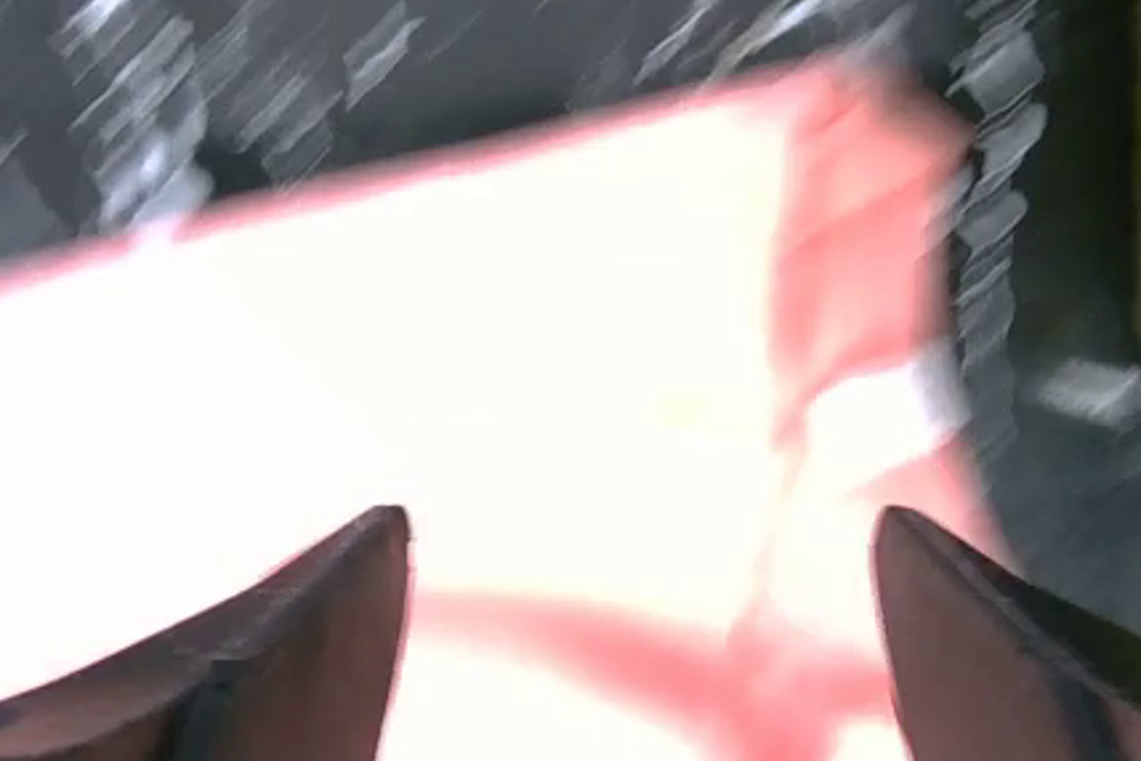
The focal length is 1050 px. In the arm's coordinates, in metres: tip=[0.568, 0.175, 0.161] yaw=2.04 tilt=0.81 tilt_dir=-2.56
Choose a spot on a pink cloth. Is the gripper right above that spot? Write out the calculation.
Pink cloth: at (621, 344)
Spot straight below the gripper: (706, 429)
Gap right in the image ≈ -0.025 m
Gap up in the image ≈ 0.024 m
Image right, in the arm's axes = (cos(yaw), sin(yaw)) = (cos(2.04), sin(2.04)) = (-0.452, 0.892)
Image up, in the arm's axes = (-sin(yaw), cos(yaw)) = (-0.892, -0.452)
Move = gap right * image right + gap up * image up = -0.025 * (-0.452, 0.892) + 0.024 * (-0.892, -0.452) = (-0.010, -0.033) m
New position = tip + move = (0.568, 0.175) + (-0.010, -0.033) = (0.558, 0.142) m
Length of the move = sqrt((-0.010)^2 + (-0.033)^2) = 0.034 m
Lined up (within 0.02 m)? 0.034 >= 0.02, so no
